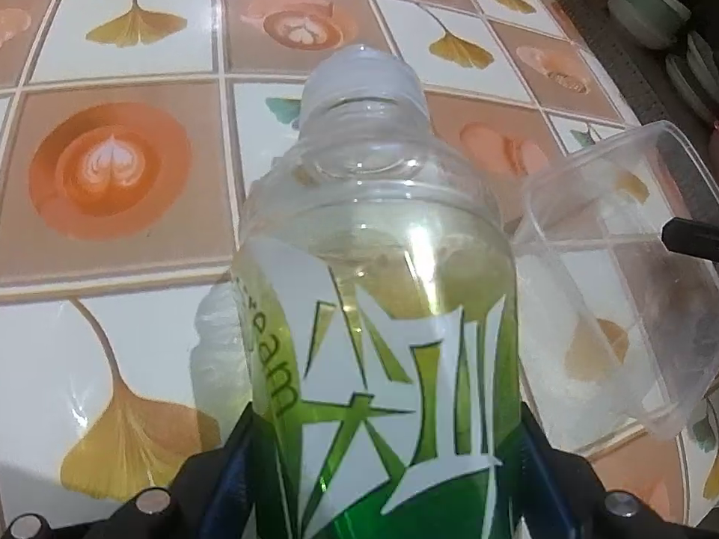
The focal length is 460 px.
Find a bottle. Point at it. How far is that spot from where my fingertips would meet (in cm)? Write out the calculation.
Where the fingertips would meet: pixel (379, 423), depth ≈ 13.1 cm
Bottle: pixel (373, 272), depth ≈ 9.3 cm
Forward = object depth − fingertip depth = 9.3 − 13.1 = -3.8 cm
Right of the fingertips ≈ -0.1 cm
Down from the fingertips ≈ -4.1 cm
Straight-line distance = √(forward² + right² + down²) = √((-3.8)² + (-0.1)² + (-4.1)²) = 5.6 cm
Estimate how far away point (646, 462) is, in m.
0.190
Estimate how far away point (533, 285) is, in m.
0.204
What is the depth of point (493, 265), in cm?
10.2
